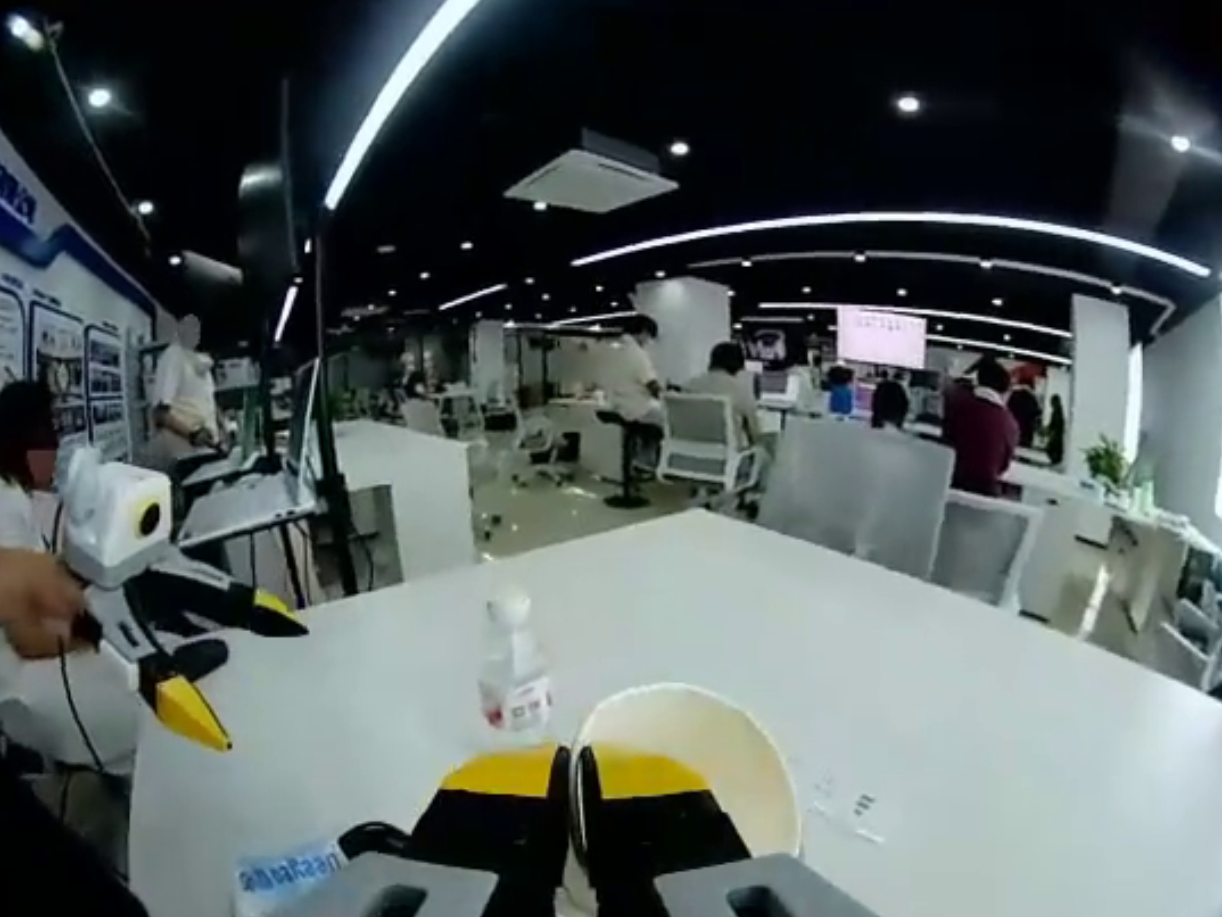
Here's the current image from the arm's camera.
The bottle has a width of 0.049 m.
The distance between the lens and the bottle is 0.363 m.
